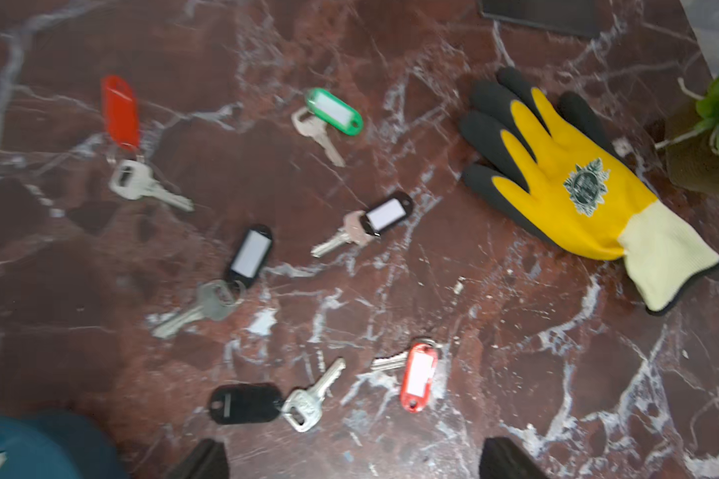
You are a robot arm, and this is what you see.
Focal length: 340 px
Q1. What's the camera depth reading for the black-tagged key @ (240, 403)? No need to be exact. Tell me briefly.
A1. Depth: 22 cm.

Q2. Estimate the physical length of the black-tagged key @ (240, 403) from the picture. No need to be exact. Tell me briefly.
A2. 5 cm.

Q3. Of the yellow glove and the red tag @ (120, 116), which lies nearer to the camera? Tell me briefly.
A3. The red tag, it seems.

